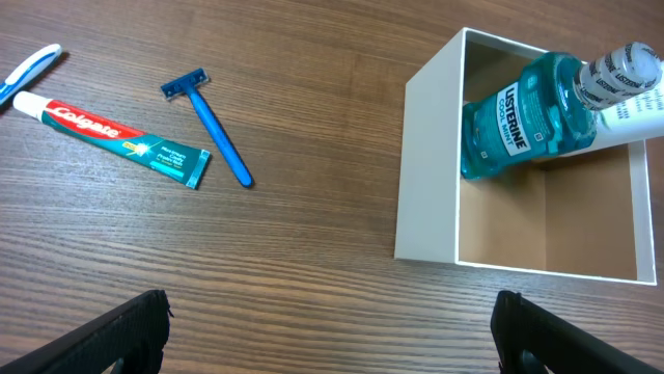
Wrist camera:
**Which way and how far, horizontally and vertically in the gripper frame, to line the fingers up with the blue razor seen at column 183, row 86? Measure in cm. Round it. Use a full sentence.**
The alignment correction needed for the blue razor seen at column 183, row 86 in the gripper's frame is 13 cm to the left and 2 cm up.

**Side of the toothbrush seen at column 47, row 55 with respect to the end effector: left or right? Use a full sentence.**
With the gripper as reference, the toothbrush seen at column 47, row 55 sits to the left.

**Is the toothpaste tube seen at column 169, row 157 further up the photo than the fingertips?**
Yes.

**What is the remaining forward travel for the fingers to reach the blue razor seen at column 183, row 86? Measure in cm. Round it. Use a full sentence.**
The gripper's remaining advance to be level with the blue razor seen at column 183, row 86 is 23 cm.

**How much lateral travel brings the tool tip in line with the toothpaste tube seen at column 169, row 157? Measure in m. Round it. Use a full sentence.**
The lateral move that lines the hand up with the toothpaste tube seen at column 169, row 157 is 0.14 m to the left.

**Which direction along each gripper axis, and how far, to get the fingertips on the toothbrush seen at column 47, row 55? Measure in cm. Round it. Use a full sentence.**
Measured from the fingertips in the gripper's own frame, the toothbrush seen at column 47, row 55 lies 23 cm to the left, 5 cm up and 22 cm forward.

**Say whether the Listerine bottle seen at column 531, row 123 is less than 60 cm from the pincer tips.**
Yes.

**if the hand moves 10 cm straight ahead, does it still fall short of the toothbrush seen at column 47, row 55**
Yes.

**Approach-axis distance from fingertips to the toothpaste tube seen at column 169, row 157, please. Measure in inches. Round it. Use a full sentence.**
Counting only the direction the gripper points, the toothpaste tube seen at column 169, row 157 is ahead of the jaw tips by 8 in.

